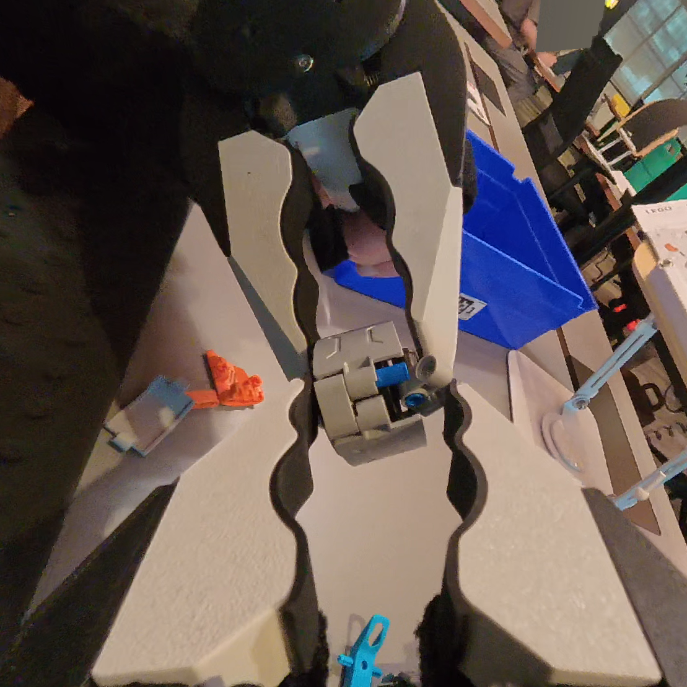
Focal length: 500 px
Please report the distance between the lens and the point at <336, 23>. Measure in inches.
7.2
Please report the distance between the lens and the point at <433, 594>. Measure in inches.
11.9
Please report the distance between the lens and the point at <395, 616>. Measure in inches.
10.9
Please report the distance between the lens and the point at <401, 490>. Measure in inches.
13.6
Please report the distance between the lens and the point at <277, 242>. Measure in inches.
6.7
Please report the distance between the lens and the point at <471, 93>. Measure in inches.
51.3
